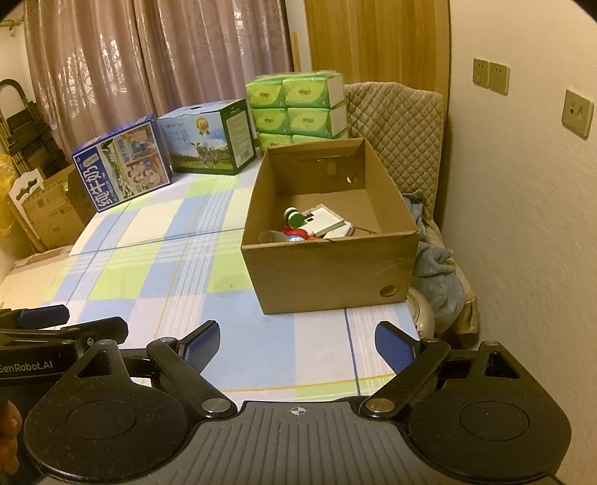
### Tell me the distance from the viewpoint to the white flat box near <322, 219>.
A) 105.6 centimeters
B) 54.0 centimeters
B

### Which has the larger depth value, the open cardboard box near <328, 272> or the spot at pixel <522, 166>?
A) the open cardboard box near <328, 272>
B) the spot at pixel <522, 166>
B

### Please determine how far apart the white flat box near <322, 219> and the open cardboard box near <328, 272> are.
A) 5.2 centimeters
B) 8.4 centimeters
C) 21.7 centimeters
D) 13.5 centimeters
C

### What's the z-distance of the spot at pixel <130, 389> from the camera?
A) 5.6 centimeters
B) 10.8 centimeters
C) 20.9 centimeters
A

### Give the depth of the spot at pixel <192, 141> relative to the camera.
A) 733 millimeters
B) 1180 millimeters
A

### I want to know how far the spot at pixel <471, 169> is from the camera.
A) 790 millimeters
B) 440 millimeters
A

